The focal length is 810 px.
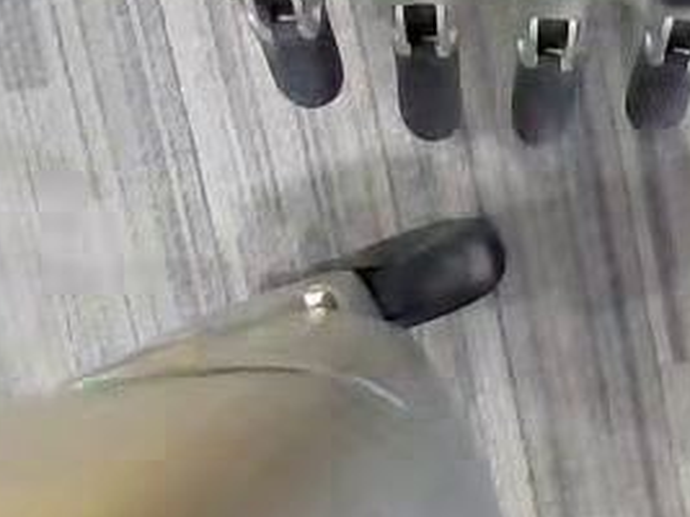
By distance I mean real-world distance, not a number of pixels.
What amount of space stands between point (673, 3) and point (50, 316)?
2.049 feet

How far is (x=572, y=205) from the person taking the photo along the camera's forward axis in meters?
0.587

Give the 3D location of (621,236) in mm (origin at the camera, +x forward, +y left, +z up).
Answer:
(585, -207, 17)

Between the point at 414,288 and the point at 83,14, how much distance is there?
0.315 meters

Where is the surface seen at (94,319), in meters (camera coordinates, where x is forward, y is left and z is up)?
(0.643, 0.177, -0.046)

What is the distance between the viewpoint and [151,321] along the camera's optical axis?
0.637 metres

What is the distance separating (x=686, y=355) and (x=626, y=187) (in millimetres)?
138

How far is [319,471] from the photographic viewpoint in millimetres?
134

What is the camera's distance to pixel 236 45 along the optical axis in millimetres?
628

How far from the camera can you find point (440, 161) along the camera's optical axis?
600mm

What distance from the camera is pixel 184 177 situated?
0.632m

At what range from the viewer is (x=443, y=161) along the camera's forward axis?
0.599m

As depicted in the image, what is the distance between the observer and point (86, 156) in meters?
0.644

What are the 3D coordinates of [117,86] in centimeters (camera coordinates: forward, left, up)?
(64.2, 15.8, 12.3)

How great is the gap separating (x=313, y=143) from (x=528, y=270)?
0.603 ft

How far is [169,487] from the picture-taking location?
0.388 feet
